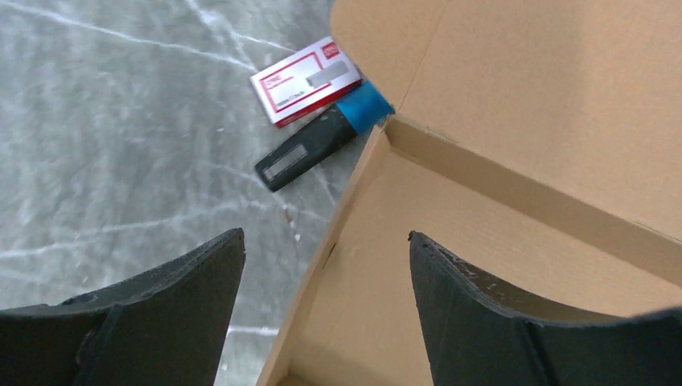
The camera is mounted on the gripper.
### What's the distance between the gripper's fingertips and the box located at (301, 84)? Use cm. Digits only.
13.1

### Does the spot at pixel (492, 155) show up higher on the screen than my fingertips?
yes

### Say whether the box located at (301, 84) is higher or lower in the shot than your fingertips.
higher

